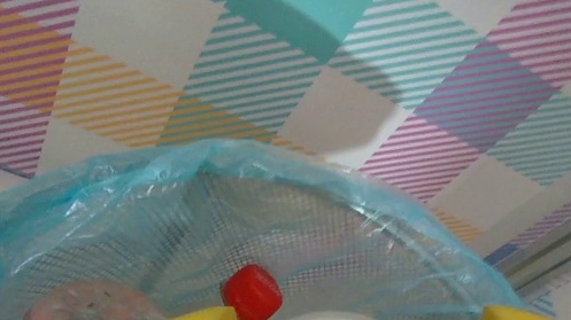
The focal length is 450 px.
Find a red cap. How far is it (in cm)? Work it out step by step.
Location: (251, 291)
Endpoints: (235, 272), (270, 316)
Size in pixels = √((270 - 235)² + (316 - 272)²) = 56 px
Physical size ≈ 3.0 cm
Distance = focal length × physical size / size in pixels = 450 × 3.0 / 56 = 24.1 cm
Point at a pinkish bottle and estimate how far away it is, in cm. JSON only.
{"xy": [79, 314], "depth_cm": 16.8}
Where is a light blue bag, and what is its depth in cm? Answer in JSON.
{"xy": [162, 221], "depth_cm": 18.8}
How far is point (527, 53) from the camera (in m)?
0.35
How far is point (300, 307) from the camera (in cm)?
25.5
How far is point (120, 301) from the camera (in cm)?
18.7
